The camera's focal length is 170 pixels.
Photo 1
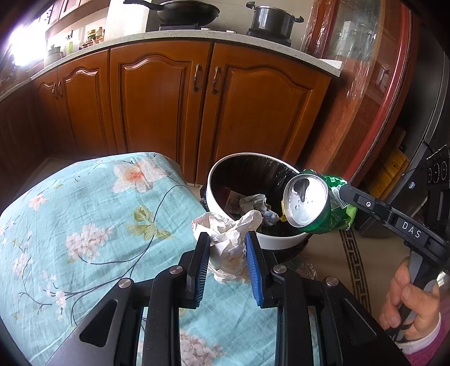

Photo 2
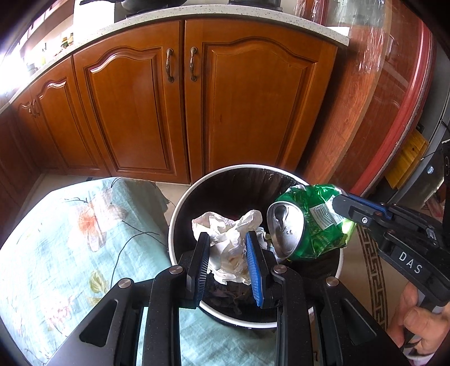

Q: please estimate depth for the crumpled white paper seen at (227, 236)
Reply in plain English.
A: Maybe 12.0 centimetres.
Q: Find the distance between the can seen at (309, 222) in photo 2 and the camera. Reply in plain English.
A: Somewhere near 13.1 centimetres.
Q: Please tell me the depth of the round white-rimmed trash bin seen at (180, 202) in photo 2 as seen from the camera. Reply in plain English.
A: Approximately 19.0 centimetres.
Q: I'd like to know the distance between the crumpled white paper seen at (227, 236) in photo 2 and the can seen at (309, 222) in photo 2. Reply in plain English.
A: Somewhere around 6.9 centimetres.
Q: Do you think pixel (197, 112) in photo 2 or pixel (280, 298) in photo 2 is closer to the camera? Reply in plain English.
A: Pixel (280, 298) in photo 2 is nearer the lens.
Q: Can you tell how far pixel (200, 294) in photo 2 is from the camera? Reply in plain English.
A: Estimated at 7.3 centimetres.
